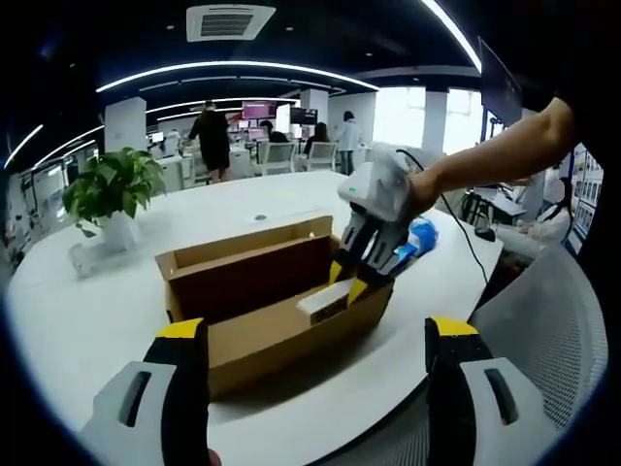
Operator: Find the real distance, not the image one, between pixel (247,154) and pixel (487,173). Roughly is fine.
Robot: It's about 3253 mm.
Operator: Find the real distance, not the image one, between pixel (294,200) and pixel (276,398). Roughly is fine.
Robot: It's about 699 mm.
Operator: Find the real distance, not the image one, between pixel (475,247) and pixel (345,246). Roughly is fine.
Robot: It's about 530 mm.
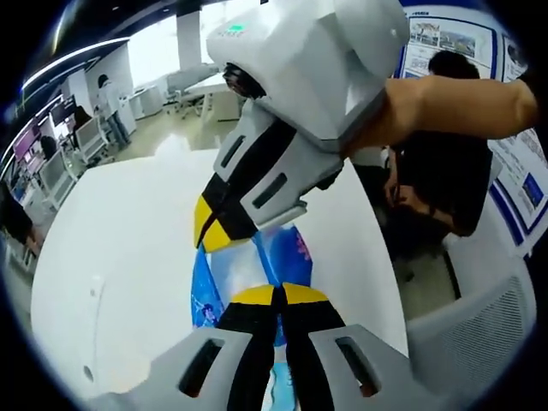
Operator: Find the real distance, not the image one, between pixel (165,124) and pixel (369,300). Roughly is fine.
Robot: It's about 3913 mm.
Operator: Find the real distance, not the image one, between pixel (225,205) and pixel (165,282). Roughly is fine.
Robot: It's about 236 mm.
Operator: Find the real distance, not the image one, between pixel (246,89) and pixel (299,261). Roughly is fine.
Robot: It's about 122 mm.
